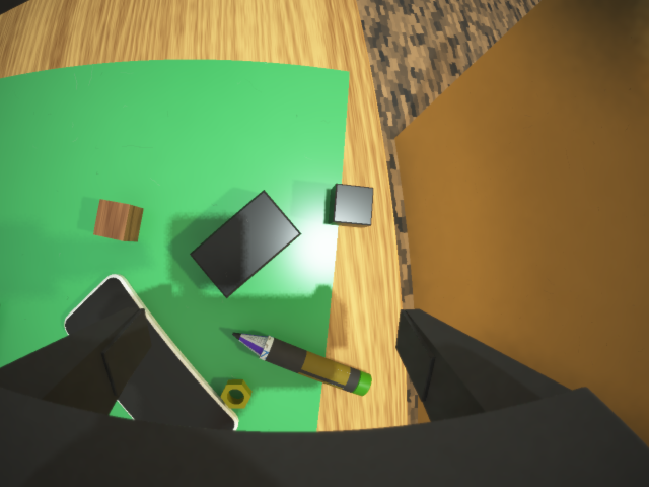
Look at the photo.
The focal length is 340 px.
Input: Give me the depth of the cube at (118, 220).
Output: 200 mm
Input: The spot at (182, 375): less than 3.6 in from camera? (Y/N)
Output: N
